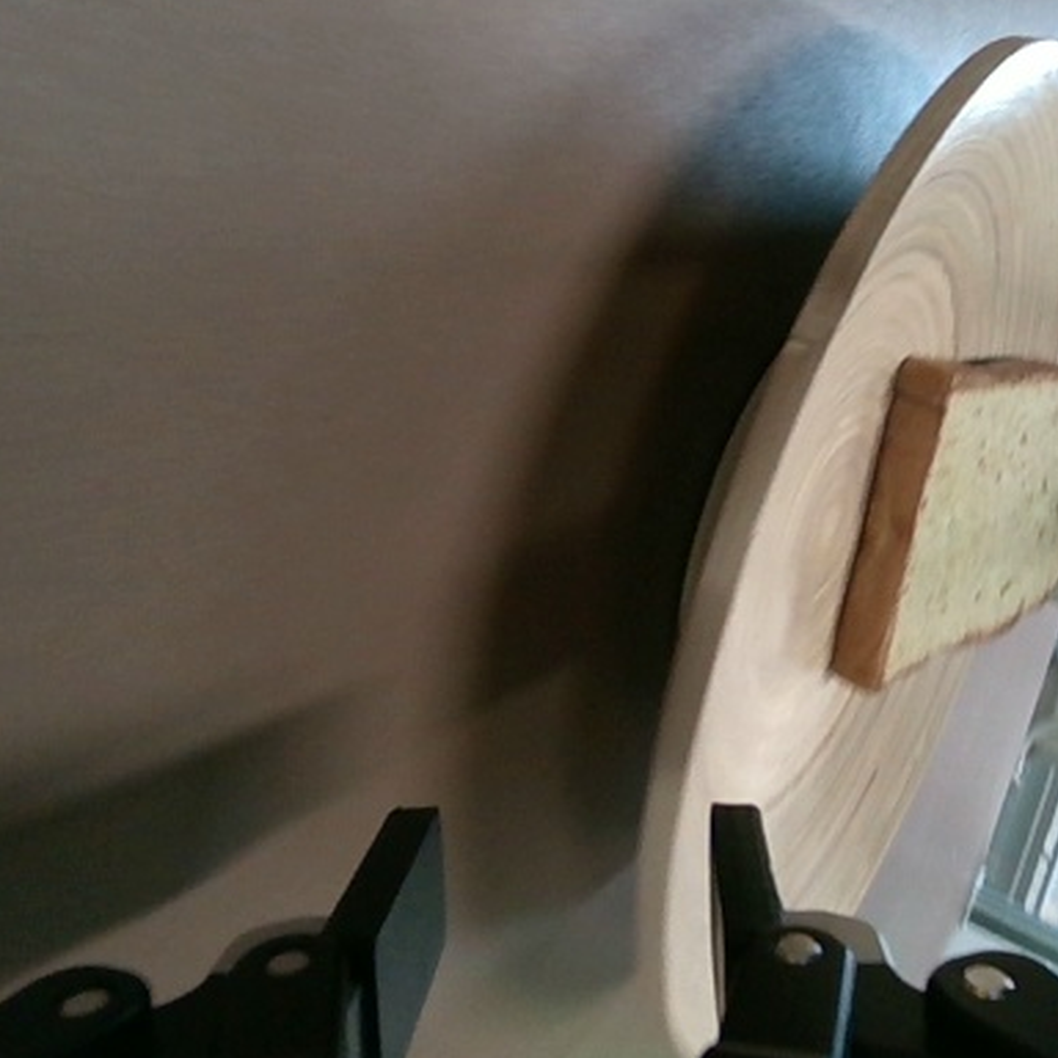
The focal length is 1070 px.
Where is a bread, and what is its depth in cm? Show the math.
Pixel: (987, 461)
Edge pixels: (942, 651), (1013, 360)
Size in pixels = √((1013 - 942)² + (651 - 360)²) = 300 px
True size ≈ 10.5 cm
Depth = focal length × true size / size in pixels = 1070 × 10.5 / 300 = 37.5 cm
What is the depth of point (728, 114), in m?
0.232
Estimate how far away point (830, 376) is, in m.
0.243
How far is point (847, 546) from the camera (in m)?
0.324
